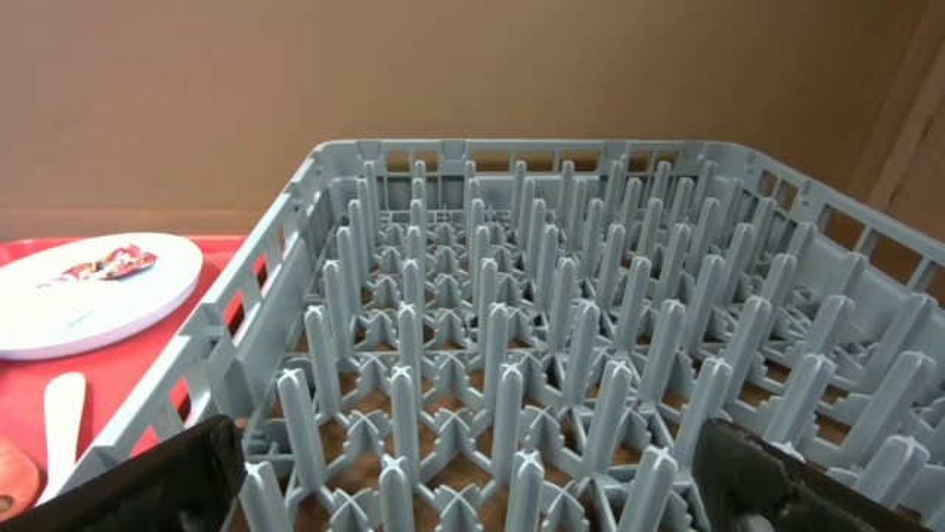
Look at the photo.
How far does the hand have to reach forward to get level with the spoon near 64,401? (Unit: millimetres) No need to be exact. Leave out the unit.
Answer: 177
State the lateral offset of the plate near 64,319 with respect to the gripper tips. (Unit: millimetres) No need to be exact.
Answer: left by 330
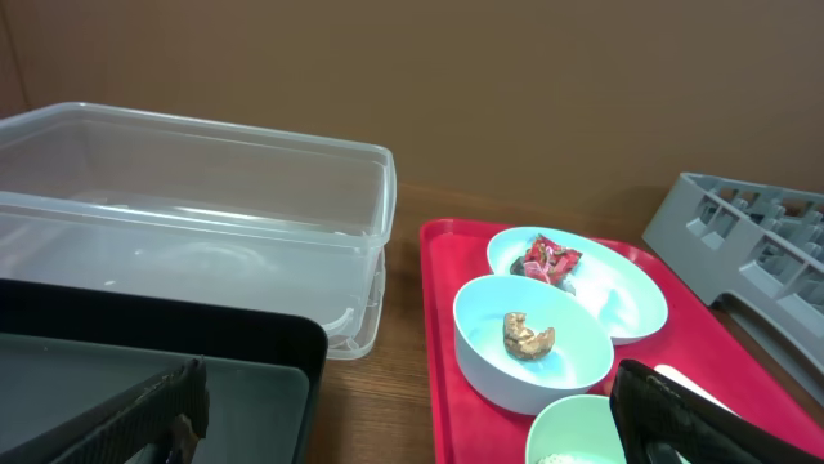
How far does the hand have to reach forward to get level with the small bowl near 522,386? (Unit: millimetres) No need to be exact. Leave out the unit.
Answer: 130
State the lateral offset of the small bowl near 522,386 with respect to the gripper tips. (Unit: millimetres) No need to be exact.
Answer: right by 72
